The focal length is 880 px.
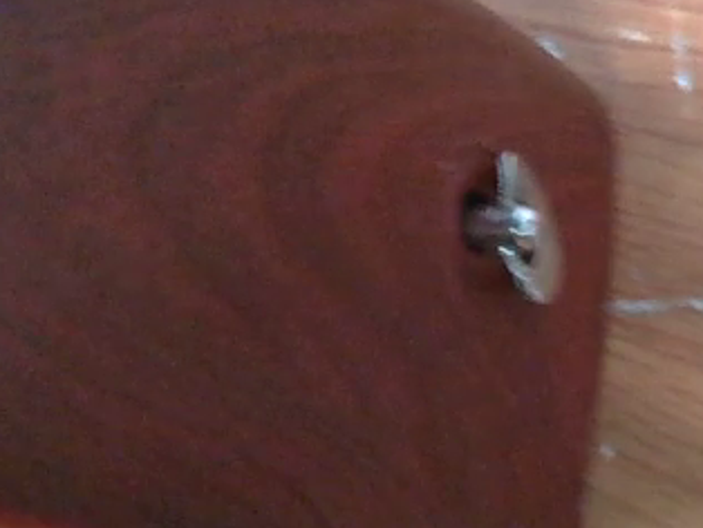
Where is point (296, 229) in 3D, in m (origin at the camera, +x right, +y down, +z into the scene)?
(-0.006, -0.004, 0.096)

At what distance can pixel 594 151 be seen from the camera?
0.462ft

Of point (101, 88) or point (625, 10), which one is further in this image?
point (625, 10)

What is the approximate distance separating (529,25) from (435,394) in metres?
0.086

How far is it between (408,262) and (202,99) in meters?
0.033

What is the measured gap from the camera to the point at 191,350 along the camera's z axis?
8.7 centimetres

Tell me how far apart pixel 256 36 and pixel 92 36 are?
0.018 m

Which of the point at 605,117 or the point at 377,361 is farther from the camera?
the point at 605,117

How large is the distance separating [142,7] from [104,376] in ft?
0.113

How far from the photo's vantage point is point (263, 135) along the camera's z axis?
0.093 metres

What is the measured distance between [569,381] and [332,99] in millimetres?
61

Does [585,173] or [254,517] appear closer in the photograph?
[254,517]

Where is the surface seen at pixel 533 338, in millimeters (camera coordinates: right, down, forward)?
(27, 11, 126)

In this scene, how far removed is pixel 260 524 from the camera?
0.092 meters

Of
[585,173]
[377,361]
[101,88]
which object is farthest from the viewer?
[585,173]

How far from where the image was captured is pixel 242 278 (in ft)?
0.299

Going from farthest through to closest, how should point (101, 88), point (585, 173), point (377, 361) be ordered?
point (585, 173) → point (377, 361) → point (101, 88)

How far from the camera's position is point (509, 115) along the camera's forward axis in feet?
0.407

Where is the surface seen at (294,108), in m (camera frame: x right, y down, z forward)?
(-0.006, -0.017, 0.097)

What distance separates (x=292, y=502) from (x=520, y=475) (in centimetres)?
4.2

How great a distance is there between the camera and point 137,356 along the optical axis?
0.273ft

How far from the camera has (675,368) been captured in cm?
13.3

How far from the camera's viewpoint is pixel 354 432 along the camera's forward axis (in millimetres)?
101
